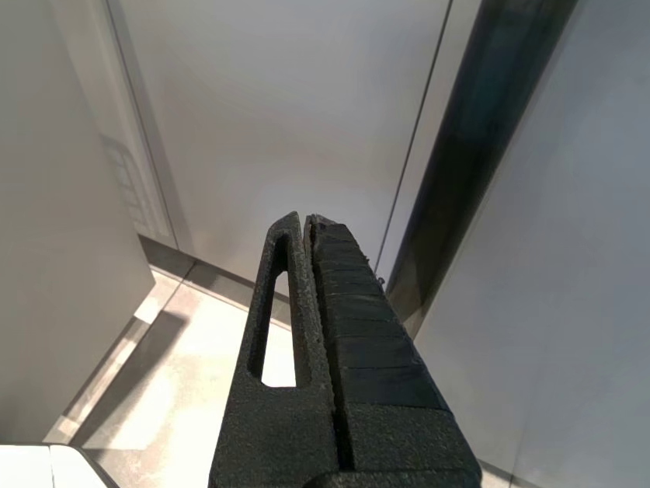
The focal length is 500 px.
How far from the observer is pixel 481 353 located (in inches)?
21.22

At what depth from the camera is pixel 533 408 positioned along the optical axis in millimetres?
570

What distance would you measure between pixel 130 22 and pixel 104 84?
0.11m

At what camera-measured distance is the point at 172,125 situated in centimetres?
57.3

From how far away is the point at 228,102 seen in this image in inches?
20.09

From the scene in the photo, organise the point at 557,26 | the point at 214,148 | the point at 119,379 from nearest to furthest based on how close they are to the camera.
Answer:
the point at 557,26, the point at 214,148, the point at 119,379

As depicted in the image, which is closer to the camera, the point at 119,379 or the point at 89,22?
the point at 89,22

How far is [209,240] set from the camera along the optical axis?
757 millimetres

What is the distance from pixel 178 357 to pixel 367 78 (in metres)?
0.57

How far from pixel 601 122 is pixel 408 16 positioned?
0.16 metres

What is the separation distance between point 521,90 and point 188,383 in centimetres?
65.9

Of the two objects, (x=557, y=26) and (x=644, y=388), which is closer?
(x=557, y=26)

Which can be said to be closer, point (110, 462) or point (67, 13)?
point (67, 13)

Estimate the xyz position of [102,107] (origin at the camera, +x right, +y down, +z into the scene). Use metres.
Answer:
(-0.277, -0.170, 0.594)

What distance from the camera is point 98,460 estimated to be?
0.71 m

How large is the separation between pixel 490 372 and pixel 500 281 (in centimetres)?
15.9

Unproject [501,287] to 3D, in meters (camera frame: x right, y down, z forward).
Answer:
(0.148, 0.037, 0.443)

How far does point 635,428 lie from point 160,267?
747mm

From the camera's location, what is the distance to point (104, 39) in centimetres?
50.1

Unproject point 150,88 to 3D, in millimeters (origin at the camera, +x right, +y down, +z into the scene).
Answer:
(-195, -172, 536)

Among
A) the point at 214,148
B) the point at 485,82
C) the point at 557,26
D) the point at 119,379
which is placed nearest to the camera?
the point at 557,26

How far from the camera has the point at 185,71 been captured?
0.50 meters

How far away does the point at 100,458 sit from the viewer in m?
0.71
